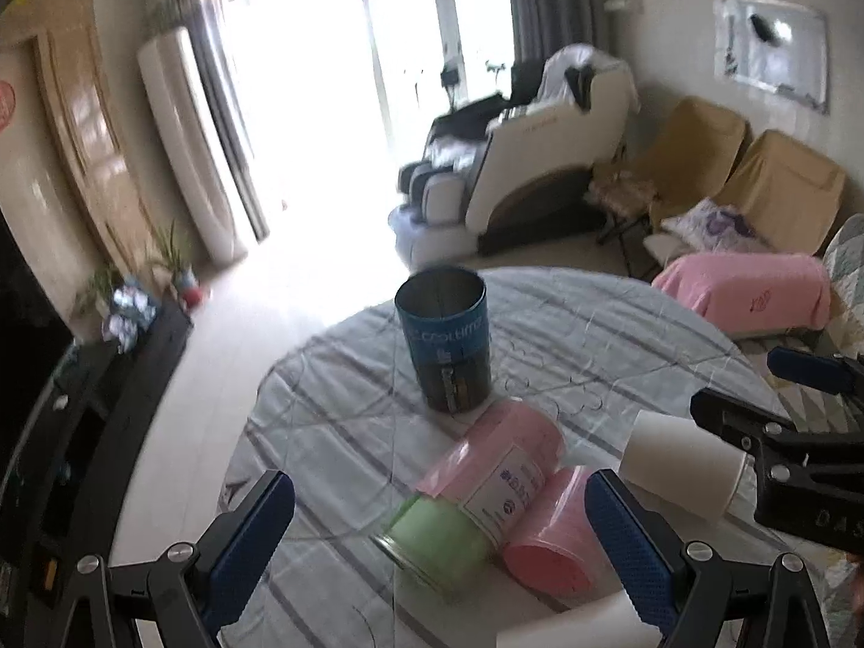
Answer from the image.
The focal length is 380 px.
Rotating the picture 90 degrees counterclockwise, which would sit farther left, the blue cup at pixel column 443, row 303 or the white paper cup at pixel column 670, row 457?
the blue cup
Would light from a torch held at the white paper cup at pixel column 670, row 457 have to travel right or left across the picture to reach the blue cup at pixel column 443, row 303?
left
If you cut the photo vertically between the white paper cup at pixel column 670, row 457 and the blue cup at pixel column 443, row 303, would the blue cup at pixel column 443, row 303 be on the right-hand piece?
no
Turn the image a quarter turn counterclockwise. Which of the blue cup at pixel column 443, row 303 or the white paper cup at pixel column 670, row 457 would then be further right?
the white paper cup
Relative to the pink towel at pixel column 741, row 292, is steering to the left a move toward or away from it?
away from
